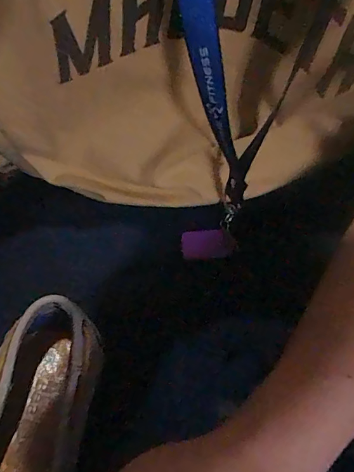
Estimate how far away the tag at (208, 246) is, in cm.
33.9
